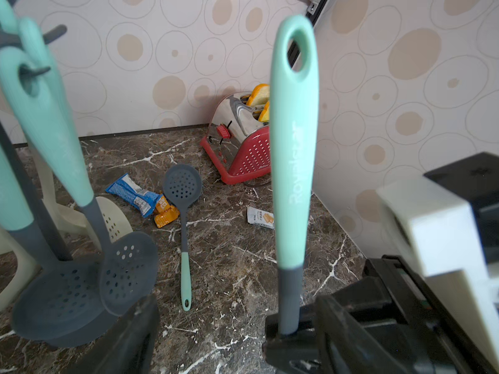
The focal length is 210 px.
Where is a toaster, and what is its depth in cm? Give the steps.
Position in the image: (234, 143)
Opposite edges: (221, 100), (251, 179)
Span in the image = √((251 - 221)² + (179 - 100)²) = 85 px
Physical span ≈ 23.6 cm
Distance = focal length · physical span / span in the image = 210 · 23.6 / 85 = 58.3 cm
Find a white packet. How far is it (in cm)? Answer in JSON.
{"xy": [259, 217], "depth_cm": 59.6}
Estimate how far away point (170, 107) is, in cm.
67.9
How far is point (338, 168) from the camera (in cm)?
74.4
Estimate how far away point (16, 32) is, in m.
0.103
